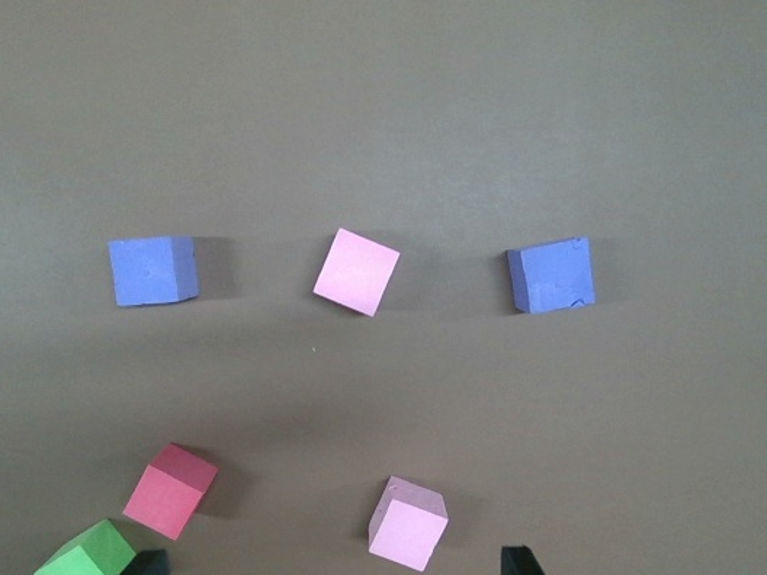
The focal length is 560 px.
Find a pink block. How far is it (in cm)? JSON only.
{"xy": [359, 266], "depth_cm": 50.2}
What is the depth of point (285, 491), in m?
0.603
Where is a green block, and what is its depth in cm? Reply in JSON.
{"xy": [87, 564], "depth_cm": 55.2}
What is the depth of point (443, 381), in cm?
58.0
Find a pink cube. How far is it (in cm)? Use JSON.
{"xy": [175, 481], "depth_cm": 53.9}
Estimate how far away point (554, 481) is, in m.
0.598
